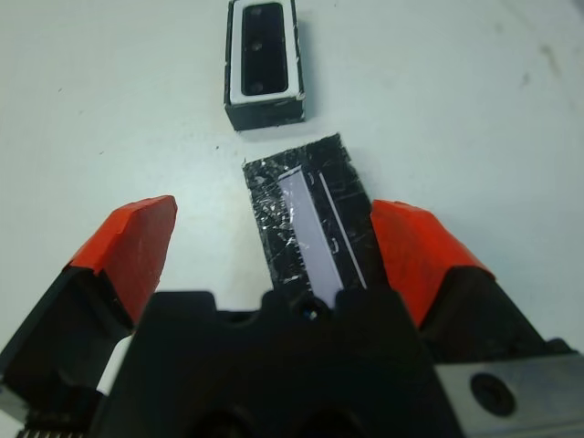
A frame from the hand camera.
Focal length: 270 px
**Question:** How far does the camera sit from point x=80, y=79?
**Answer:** 9.1 in

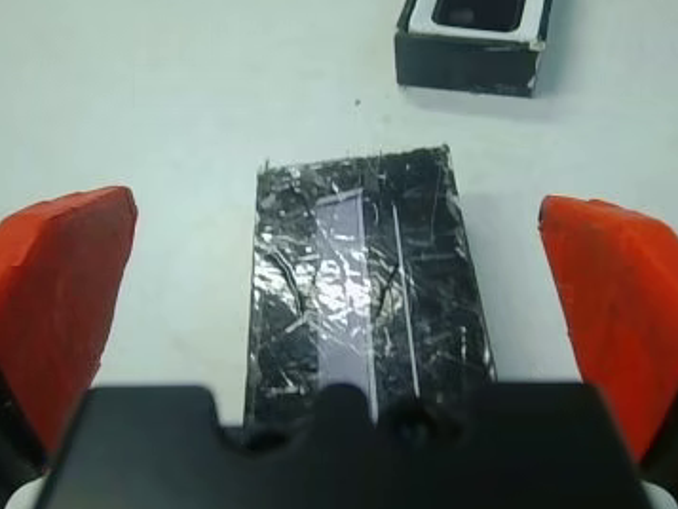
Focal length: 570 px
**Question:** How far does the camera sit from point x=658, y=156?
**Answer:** 7.0 in

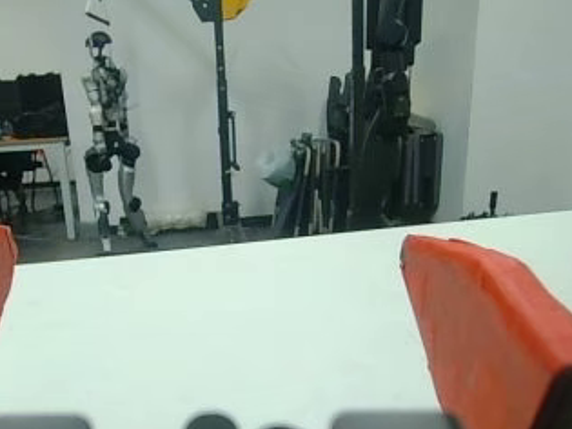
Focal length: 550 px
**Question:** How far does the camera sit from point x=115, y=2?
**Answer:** 89.0 in

